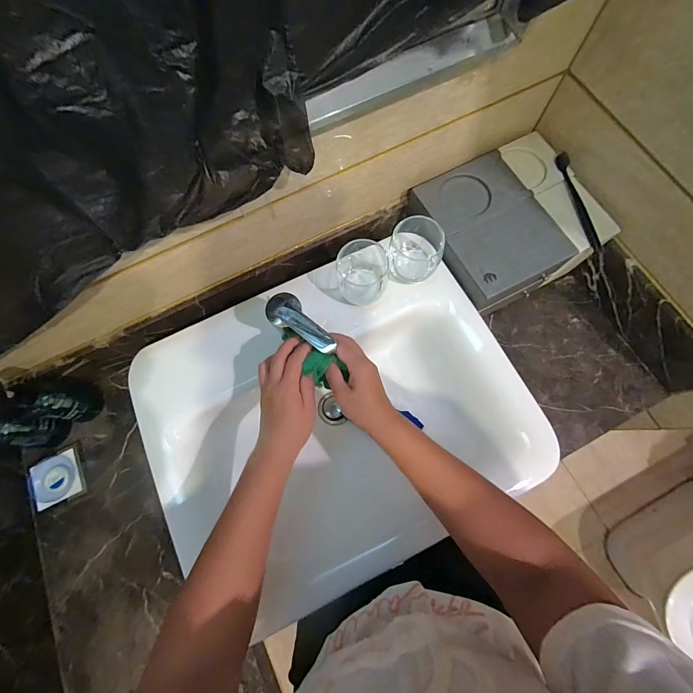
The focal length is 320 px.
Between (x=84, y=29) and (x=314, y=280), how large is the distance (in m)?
0.363

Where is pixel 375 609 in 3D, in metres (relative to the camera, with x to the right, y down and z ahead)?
(0.032, 0.291, 0.358)

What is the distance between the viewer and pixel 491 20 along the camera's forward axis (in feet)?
1.144

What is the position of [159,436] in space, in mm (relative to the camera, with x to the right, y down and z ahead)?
(-279, 134, 481)

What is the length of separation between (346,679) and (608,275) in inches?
26.94

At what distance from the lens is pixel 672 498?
3.563 ft

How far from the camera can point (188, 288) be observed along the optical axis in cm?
51.6

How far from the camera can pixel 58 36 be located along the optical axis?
0.635ft

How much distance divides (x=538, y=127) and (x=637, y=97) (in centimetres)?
15.8

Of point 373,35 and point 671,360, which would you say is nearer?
point 373,35

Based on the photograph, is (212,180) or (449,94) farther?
(449,94)

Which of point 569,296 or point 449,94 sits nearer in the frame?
point 449,94

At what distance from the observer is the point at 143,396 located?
0.489 metres

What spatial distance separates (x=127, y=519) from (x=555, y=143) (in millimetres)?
965

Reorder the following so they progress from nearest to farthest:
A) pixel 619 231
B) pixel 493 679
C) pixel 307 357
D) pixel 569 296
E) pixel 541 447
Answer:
pixel 493 679
pixel 307 357
pixel 541 447
pixel 619 231
pixel 569 296

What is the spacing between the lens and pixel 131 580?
51.7cm

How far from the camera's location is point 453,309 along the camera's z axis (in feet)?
1.738

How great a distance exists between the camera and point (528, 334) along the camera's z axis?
0.607 meters

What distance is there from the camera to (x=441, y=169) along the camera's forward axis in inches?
21.70

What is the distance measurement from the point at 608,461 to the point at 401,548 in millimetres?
1142

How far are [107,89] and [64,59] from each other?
0.024 m

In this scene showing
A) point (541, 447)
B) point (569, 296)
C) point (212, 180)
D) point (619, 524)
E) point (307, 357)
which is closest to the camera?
point (212, 180)

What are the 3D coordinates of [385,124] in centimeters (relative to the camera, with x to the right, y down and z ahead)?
(5.2, -29.1, 42.4)
